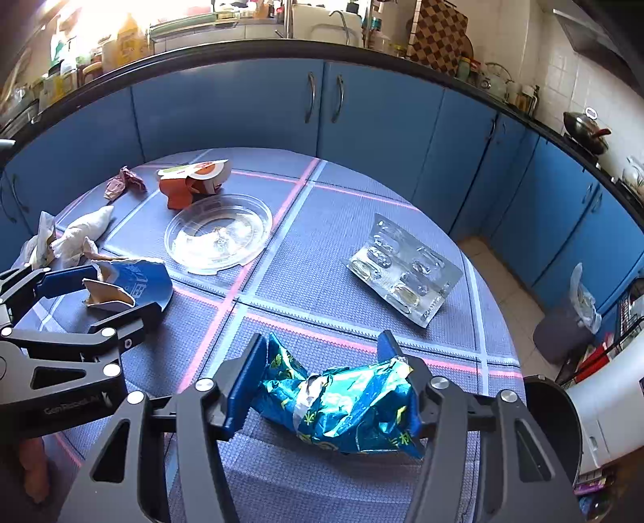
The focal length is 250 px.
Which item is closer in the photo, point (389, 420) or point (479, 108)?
point (389, 420)

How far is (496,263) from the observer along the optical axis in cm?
113.7

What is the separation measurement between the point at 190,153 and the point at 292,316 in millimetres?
309

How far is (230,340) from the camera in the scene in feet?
0.43

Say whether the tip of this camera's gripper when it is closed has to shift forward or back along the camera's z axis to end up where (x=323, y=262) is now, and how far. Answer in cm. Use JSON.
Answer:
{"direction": "forward", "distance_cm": 4.8}

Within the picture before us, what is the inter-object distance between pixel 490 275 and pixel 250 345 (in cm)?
133.3

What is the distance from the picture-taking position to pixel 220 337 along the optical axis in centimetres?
13.2

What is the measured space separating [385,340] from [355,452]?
0.05m

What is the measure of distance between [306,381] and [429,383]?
4.6cm

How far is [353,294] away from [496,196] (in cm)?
132.7

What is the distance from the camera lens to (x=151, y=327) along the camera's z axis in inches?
4.70

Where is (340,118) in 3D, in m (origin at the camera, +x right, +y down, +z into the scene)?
(0.042, -0.347, 0.474)

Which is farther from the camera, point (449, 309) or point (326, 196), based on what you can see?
point (326, 196)

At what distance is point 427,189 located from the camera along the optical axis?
0.78 m

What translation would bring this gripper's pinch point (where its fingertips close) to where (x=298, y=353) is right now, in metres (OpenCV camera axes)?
(-0.014, 0.007, 0.002)

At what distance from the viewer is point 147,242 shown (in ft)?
0.58

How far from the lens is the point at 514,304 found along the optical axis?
0.96 meters

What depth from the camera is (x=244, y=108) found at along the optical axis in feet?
1.23

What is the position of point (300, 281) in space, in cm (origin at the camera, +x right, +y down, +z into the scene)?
(-1.4, 0.5, 16.4)

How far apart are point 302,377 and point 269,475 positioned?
0.177 ft

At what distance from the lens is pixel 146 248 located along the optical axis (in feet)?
0.56

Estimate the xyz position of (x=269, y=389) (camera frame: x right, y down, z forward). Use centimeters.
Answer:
(-2.1, 4.6, 8.9)

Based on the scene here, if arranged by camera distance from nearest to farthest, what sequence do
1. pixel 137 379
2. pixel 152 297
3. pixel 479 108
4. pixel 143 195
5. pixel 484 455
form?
pixel 484 455, pixel 137 379, pixel 152 297, pixel 143 195, pixel 479 108

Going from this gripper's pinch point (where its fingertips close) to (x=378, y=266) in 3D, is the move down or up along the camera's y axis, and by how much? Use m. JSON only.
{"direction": "up", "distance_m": 0.042}

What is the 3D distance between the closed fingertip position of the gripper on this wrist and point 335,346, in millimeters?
10

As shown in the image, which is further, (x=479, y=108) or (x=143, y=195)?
(x=479, y=108)

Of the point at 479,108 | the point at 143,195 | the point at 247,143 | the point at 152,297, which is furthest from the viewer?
the point at 479,108
